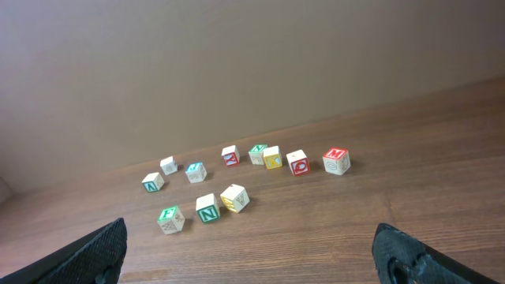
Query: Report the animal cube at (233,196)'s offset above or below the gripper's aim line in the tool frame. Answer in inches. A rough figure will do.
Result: Down by 7 in
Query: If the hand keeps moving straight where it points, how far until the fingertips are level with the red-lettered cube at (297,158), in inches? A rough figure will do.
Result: 12 in
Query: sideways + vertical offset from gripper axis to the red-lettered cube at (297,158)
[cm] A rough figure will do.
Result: Right by 8 cm, down by 14 cm
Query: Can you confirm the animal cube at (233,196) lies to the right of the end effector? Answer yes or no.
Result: No
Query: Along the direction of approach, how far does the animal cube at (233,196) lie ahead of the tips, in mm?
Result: 257 mm
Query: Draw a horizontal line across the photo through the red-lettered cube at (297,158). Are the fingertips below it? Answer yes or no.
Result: Yes
